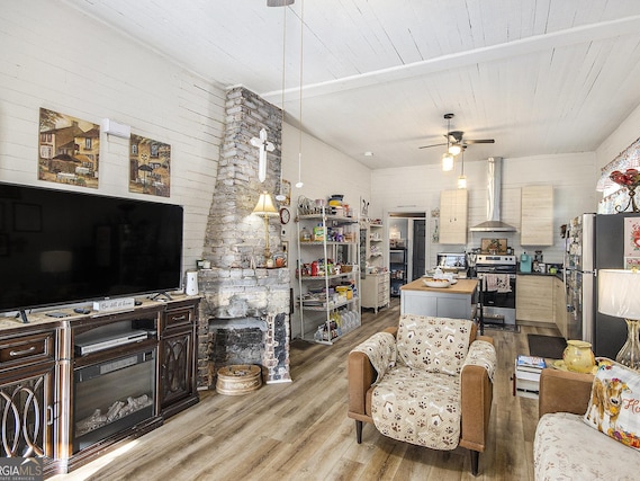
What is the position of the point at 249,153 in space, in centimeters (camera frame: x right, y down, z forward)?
(-74, -91, 374)

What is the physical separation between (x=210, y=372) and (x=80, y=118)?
2.44 metres

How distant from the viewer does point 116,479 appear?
2.14m

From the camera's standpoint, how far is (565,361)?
2.21 metres

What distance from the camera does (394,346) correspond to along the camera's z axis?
280 centimetres

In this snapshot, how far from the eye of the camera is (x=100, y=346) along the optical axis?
2.40m

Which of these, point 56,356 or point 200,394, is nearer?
point 56,356

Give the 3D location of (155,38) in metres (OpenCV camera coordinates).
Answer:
(-1.31, -1.61, 2.89)

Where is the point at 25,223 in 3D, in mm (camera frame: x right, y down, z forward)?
(-1730, -99, 2151)

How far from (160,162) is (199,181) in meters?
0.44

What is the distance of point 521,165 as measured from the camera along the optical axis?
6330 mm

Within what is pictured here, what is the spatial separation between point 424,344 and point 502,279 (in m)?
3.79

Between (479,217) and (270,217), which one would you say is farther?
(479,217)

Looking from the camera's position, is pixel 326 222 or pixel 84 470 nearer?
pixel 84 470

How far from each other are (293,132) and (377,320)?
349 cm

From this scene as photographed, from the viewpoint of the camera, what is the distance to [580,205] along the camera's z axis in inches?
232

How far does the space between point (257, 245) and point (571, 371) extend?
113 inches

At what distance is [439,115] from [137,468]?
14.7 ft

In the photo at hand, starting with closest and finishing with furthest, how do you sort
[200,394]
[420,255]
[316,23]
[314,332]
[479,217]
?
[316,23], [200,394], [314,332], [479,217], [420,255]

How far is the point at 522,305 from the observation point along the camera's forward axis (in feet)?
19.2

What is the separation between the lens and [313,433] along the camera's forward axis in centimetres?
265

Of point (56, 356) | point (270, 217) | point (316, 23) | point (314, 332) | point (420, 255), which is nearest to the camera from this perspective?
point (56, 356)

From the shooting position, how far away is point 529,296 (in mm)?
5785
